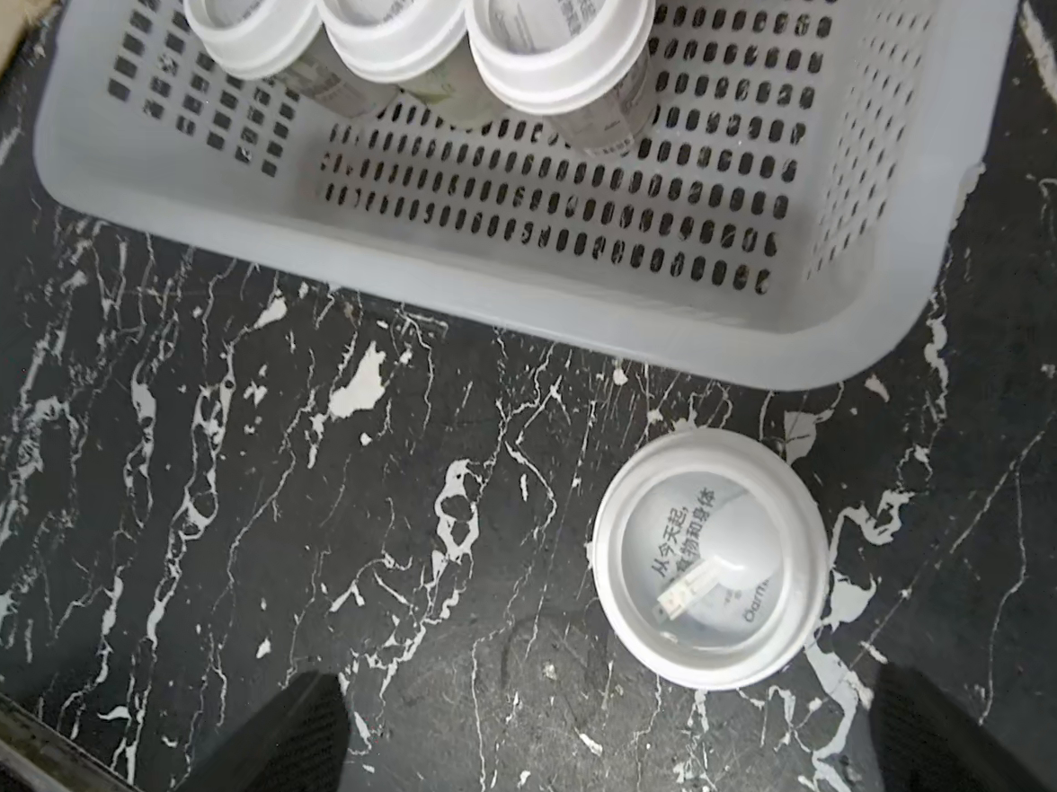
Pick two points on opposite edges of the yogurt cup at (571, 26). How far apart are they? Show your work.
Real size ≈ 6.7 cm
Opposite edges: (468, 27), (651, 26)
Size in the image = √((651 - 468)² + (27 - 26)²) = 183 px
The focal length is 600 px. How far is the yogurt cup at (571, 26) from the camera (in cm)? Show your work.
Distance from the camera = focal length · real size / size in the image = 600 · 6.7 / 183 = 22.0 cm
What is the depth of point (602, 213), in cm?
28.4
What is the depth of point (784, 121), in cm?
26.5
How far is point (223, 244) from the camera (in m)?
0.214
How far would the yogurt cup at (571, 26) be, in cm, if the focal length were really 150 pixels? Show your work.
Distance from the camera = focal length · real size / size in the image = 150 · 6.7 / 183 = 5.5 cm
